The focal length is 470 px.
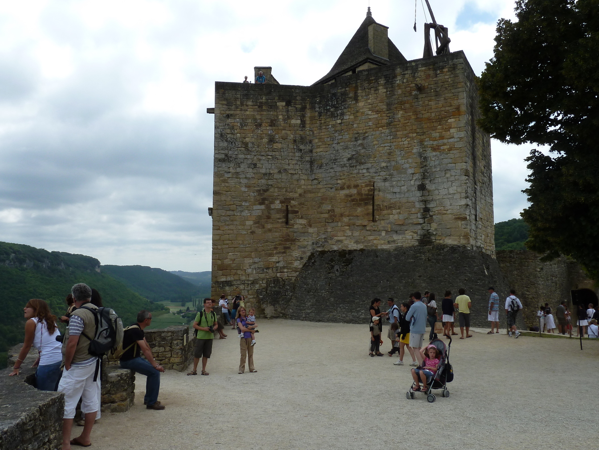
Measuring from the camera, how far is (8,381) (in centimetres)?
418

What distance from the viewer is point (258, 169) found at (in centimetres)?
1654

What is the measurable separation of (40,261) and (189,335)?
2304 inches

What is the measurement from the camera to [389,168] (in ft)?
51.3

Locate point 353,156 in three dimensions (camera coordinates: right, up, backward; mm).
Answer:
(1860, 2351, -16213)

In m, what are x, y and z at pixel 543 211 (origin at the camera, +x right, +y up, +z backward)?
(4.54, 0.26, -8.75)

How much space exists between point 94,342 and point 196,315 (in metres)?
4.30

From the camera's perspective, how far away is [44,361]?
449cm

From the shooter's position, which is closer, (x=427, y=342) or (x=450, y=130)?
(x=427, y=342)

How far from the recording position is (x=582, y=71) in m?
8.12

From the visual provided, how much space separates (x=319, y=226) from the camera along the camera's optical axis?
16.5 m

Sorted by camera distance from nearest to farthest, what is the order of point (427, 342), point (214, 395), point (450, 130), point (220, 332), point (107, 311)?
point (107, 311) → point (214, 395) → point (427, 342) → point (220, 332) → point (450, 130)

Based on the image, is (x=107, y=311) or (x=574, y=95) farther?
(x=574, y=95)

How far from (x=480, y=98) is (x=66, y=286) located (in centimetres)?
5759

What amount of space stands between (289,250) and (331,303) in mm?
2632

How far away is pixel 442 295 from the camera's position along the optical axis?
13634 mm

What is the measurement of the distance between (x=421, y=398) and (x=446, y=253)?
357 inches

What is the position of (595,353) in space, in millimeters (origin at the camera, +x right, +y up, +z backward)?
(5795, -2512, -9220)

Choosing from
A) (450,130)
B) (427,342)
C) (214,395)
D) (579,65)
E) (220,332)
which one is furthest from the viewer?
(450,130)

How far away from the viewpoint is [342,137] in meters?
16.5

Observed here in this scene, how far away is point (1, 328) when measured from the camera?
126 ft

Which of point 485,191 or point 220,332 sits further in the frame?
point 485,191

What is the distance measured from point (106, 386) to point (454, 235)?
1164 centimetres
